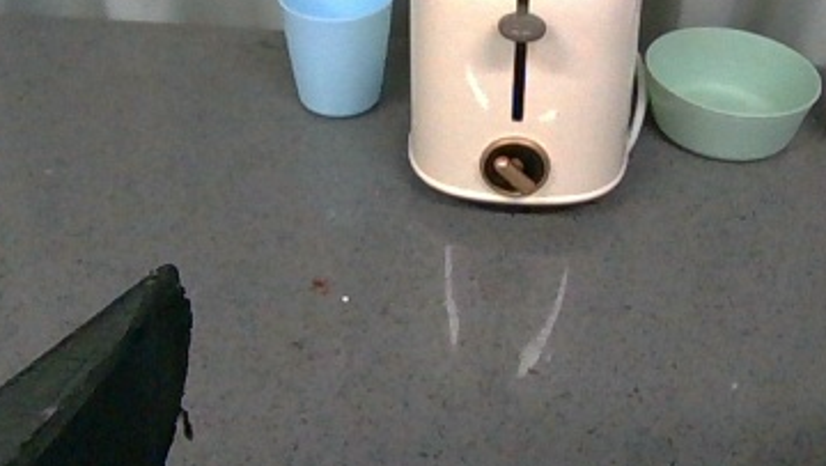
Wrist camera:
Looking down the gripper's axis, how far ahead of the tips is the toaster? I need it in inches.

13.9 inches.

